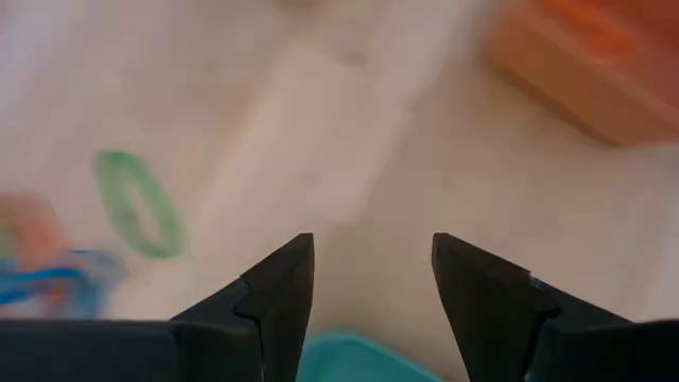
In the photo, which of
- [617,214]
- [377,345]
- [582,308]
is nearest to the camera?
[582,308]

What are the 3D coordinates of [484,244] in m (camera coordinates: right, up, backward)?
(0.094, -0.033, -0.227)

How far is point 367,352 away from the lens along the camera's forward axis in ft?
0.695

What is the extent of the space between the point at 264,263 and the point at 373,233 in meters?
0.148

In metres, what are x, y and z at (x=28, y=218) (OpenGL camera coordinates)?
(-0.196, -0.015, -0.212)

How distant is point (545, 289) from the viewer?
2.72 inches

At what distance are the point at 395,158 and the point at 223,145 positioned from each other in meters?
0.114

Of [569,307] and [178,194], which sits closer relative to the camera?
[569,307]

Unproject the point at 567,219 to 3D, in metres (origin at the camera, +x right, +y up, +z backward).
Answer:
(0.153, -0.017, -0.233)

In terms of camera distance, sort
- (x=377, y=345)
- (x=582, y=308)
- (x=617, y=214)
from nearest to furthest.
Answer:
(x=582, y=308), (x=377, y=345), (x=617, y=214)

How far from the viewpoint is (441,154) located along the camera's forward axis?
233 mm

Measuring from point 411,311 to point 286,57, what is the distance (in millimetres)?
188

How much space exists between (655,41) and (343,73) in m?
0.226

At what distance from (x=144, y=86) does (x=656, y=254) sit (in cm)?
36.4

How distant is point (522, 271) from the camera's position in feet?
0.259

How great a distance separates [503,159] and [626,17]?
13.9 centimetres

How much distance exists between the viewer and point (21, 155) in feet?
0.711

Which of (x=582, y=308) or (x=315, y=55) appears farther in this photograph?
(x=315, y=55)

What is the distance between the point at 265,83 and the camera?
23.2 centimetres

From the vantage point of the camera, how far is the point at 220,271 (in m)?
0.215

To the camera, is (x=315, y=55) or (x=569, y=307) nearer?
(x=569, y=307)

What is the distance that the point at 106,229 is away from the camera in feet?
0.702

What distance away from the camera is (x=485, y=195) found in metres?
0.231

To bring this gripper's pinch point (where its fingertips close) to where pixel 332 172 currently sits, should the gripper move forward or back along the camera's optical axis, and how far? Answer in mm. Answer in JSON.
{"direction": "forward", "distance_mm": 118}

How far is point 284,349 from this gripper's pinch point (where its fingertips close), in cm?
4.5

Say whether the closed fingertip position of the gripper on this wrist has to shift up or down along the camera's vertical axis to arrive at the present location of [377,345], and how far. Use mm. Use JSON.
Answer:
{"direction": "down", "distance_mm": 74}

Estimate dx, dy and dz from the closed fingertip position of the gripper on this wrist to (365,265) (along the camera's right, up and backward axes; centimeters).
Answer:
(0.5, -2.7, -11.1)
